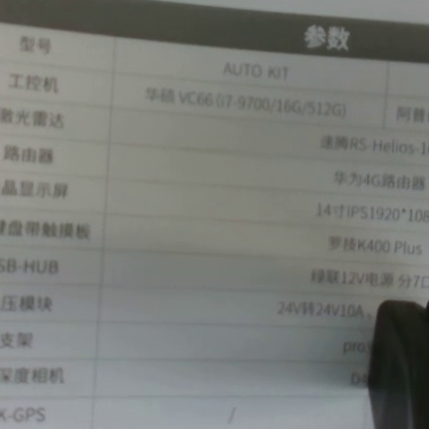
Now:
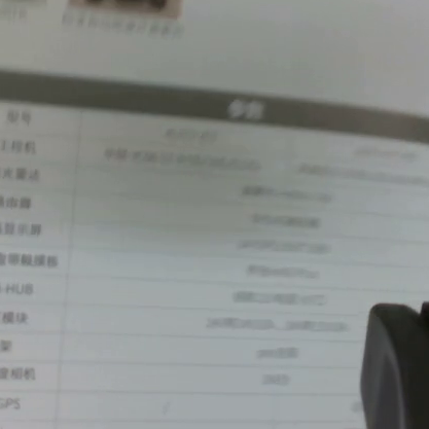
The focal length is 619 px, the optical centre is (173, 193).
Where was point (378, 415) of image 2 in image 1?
on the gripper
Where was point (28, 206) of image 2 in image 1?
[50, 160]
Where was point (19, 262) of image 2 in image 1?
[39, 233]
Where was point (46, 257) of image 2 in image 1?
[75, 226]
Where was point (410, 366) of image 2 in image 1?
on the gripper
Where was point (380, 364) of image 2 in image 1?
on the gripper
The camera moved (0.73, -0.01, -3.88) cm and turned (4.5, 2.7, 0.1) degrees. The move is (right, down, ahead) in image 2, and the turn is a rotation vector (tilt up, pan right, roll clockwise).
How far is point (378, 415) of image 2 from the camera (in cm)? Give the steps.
Same point in image 1: it moves with the camera, so can't triangulate
Estimated depth ≈ 10.5 cm
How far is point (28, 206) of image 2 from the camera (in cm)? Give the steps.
Same point in image 1: (50, 160)
Lens distortion: small
With the camera's turn undone = (50, 160) rotated by (-4.5, -2.7, -0.1) degrees = (19, 209)
Shift in x = 19 − 28 = -9 px, too small to triangulate
Estimated depth ≈ 17.8 cm
